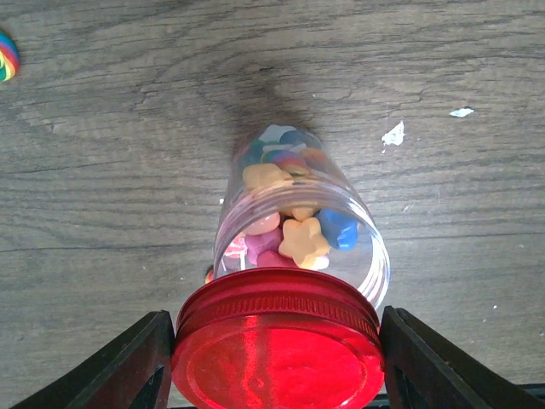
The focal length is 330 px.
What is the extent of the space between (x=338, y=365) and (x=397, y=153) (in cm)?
16.9

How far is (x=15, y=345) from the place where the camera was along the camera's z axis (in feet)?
0.910

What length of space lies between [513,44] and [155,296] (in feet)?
0.977

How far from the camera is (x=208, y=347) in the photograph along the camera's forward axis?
0.276 ft

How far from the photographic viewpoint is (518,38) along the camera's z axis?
0.642 feet

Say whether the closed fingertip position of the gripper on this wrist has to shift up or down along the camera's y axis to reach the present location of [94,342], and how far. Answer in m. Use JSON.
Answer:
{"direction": "down", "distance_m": 0.080}

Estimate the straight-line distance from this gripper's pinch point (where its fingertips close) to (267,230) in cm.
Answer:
6.4

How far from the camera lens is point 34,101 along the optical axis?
0.197 metres

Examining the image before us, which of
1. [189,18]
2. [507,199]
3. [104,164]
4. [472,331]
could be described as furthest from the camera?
[472,331]

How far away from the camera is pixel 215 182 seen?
22.5 centimetres

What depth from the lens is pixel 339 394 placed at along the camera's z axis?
93 millimetres

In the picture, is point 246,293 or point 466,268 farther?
point 466,268

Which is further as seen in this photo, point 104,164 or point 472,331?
point 472,331

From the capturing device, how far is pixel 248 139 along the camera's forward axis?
21.3 cm

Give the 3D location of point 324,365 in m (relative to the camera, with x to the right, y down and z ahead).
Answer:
(0.013, 0.041, 0.086)

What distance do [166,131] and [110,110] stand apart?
35 millimetres

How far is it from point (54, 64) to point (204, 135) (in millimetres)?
92

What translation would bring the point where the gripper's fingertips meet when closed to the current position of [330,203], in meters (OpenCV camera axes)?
(0.022, -0.036, 0.041)

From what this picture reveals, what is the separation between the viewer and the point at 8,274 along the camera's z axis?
0.248m

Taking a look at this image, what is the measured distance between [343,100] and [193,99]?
0.301 feet

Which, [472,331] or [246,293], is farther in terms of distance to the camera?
[472,331]

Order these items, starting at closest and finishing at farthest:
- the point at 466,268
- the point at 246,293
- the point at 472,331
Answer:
the point at 246,293 → the point at 466,268 → the point at 472,331

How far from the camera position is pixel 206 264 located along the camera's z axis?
0.828 ft

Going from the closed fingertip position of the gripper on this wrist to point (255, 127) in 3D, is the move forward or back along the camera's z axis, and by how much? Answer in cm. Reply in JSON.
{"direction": "forward", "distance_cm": 11.6}

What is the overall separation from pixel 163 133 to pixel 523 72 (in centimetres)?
22.7

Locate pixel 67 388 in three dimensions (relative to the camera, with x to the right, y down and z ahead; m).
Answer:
(-0.035, 0.030, 0.055)

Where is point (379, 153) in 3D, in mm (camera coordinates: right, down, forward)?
(69, -36, 222)
